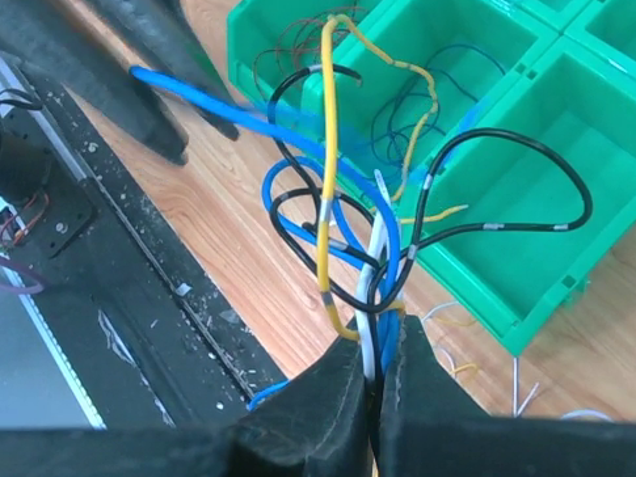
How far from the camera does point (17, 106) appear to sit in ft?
2.297

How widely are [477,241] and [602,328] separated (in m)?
0.112

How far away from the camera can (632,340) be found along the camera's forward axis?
360mm

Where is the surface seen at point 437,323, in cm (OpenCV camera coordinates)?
(9.3, 6.5, 42.4)

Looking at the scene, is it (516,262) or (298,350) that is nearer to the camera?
(516,262)

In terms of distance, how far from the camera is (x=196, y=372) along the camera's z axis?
503 mm

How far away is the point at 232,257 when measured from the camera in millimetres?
523

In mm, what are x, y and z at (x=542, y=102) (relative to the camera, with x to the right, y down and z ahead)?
(161, -98, 389)

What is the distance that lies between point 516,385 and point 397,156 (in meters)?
0.207

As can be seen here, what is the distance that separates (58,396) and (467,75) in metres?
0.472

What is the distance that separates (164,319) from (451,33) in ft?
1.174

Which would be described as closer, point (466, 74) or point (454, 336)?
point (454, 336)

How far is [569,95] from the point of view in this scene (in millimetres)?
398

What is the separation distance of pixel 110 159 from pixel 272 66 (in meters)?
0.208

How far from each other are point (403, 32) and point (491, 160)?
12.6 centimetres

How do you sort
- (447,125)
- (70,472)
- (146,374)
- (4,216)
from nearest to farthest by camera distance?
(70,472) < (447,125) < (146,374) < (4,216)

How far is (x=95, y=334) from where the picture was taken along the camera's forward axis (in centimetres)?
55.7

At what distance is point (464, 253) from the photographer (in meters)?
0.429

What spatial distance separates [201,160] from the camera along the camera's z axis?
57.1cm

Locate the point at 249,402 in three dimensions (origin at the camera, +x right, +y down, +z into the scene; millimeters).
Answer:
(-55, 137, 476)

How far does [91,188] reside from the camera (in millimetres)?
624

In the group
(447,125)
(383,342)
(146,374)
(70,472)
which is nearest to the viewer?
(70,472)
